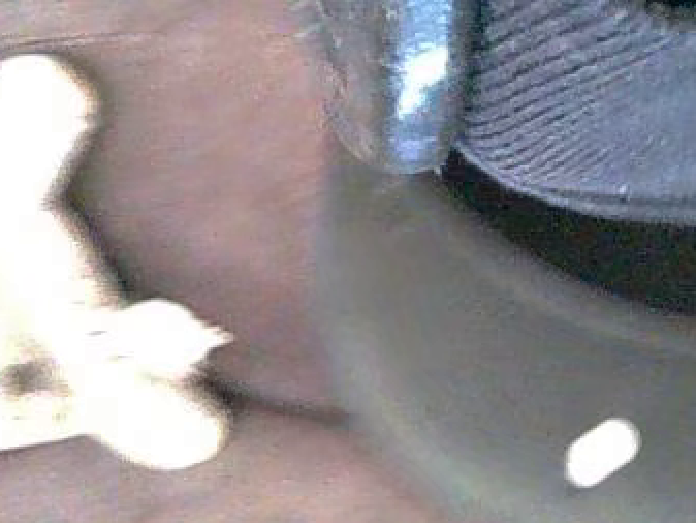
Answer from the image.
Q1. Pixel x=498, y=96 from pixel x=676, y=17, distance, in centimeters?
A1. Roughly 2 centimeters.

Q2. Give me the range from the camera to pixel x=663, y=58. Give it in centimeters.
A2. That's 6 centimeters.

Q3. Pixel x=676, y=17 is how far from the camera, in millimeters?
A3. The camera is 59 millimeters from pixel x=676, y=17.

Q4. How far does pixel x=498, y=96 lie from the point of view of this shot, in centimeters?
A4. The camera is 7 centimeters from pixel x=498, y=96.

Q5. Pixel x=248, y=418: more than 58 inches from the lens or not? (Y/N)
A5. N

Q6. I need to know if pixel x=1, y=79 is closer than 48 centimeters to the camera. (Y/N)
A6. N

